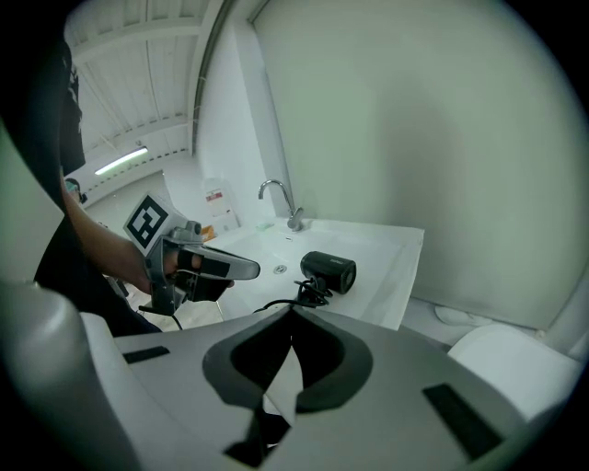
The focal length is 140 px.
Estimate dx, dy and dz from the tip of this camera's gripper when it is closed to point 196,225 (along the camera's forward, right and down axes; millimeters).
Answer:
(81, -144, -68)

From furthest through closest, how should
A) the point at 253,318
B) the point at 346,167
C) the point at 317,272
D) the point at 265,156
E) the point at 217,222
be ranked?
the point at 217,222 → the point at 265,156 → the point at 346,167 → the point at 317,272 → the point at 253,318

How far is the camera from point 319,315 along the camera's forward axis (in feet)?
0.295

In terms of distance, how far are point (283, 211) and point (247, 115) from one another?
2.151ft

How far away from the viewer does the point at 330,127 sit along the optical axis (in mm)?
513

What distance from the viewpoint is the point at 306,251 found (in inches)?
22.63

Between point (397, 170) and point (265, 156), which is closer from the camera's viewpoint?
point (397, 170)

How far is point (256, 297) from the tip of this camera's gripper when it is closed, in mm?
457

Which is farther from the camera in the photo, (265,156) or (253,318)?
(265,156)

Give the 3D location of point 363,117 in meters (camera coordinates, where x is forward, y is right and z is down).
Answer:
(0.396, 0.259, -0.444)

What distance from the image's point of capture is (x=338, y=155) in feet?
1.817

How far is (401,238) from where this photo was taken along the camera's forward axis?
1.200 feet

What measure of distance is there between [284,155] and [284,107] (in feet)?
0.945

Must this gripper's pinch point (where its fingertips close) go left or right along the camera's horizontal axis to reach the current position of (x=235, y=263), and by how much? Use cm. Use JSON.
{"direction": "left", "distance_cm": 7.0}

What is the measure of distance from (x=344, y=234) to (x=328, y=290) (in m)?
0.296

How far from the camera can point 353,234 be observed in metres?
0.486

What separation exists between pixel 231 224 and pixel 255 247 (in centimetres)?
101.1

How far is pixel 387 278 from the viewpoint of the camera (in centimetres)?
27.7

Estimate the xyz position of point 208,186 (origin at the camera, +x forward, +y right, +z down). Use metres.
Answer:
(1.411, -0.999, -0.570)

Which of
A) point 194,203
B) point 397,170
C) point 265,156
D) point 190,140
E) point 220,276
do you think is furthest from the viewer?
point 194,203

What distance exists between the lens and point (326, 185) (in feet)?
2.203

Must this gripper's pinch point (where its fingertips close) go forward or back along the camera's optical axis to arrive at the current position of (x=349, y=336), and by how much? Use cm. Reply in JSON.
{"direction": "back", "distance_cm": 4.5}

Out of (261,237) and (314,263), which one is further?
(261,237)

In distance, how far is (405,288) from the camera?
0.222 meters

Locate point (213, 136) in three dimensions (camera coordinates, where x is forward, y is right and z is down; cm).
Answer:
(130.7, -97.1, -117.6)

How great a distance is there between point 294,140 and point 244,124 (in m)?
0.367

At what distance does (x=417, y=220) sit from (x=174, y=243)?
656mm
